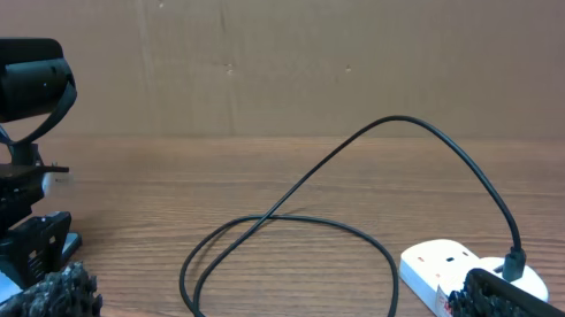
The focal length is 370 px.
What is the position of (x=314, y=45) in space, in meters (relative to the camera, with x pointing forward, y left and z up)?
(0.573, -0.050, 0.175)

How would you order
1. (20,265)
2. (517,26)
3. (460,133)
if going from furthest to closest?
1. (460,133)
2. (517,26)
3. (20,265)

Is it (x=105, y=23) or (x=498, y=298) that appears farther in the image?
(x=105, y=23)

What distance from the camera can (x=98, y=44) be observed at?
0.62m

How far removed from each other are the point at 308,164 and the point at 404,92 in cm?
19.4

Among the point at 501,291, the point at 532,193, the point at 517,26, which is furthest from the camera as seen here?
the point at 517,26

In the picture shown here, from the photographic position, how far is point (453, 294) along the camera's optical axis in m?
0.28

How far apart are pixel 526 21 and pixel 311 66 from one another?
0.31m

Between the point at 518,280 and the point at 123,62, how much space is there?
620mm

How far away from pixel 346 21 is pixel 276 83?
5.69 inches

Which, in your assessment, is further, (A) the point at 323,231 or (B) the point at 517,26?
(B) the point at 517,26

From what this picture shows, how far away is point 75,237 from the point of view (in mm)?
402

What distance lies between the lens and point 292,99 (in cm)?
61.4

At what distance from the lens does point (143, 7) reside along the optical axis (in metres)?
0.58

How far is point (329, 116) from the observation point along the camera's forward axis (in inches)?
24.34

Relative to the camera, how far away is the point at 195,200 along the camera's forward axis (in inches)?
18.72

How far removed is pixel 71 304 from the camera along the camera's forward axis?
3.28 inches

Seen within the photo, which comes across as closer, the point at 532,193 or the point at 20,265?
the point at 20,265

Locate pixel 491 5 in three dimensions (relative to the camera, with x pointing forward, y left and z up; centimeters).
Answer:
(51.5, -29.4, 21.6)

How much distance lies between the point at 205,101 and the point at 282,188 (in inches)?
9.48

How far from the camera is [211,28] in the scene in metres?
0.58

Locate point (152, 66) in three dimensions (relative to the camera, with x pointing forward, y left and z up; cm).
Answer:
(62.3, 21.9, 15.6)

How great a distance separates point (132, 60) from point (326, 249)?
46.2 centimetres
